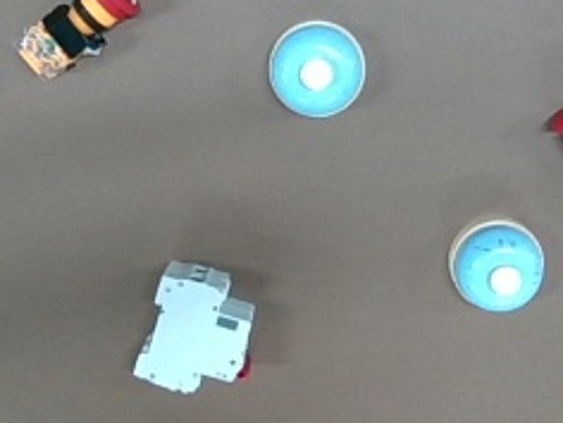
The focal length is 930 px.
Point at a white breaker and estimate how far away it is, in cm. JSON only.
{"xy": [196, 333], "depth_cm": 60.9}
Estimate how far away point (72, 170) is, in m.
0.627
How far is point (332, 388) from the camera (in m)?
0.654
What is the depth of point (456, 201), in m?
0.636
